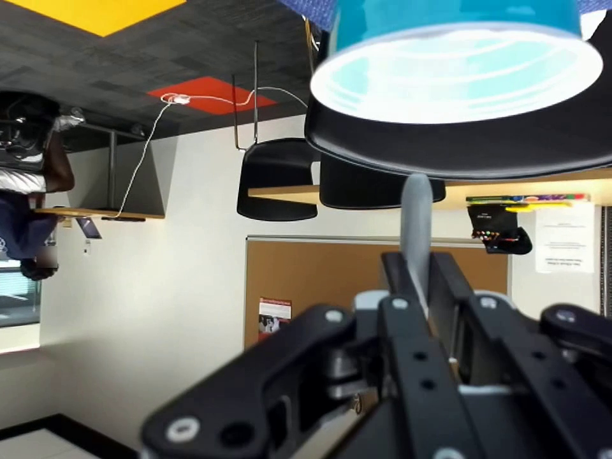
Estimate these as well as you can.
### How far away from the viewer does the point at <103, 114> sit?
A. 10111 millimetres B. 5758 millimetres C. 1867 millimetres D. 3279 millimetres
D

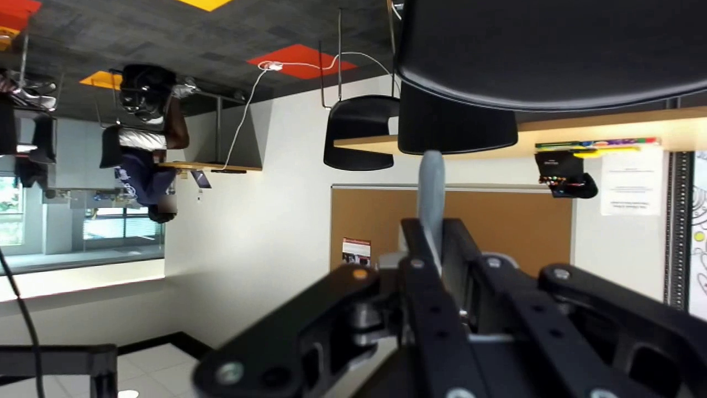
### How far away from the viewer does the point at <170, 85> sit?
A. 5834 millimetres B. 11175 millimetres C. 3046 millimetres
C

